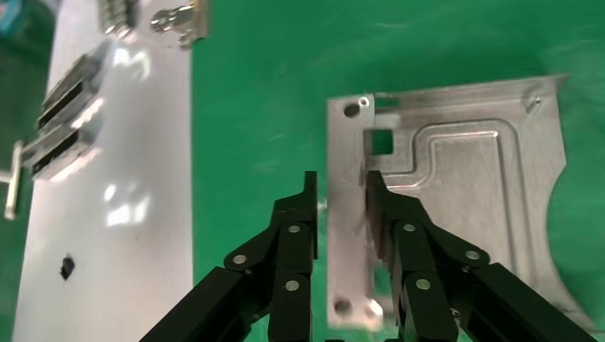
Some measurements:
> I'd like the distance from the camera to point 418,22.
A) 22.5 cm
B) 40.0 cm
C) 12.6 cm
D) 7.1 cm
A
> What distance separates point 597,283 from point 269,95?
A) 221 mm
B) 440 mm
A
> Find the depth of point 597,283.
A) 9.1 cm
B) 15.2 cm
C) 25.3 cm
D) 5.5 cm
B
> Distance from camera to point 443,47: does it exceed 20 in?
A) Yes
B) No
B
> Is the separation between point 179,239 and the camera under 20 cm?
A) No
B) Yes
A
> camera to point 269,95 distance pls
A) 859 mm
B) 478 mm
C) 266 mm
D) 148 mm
C
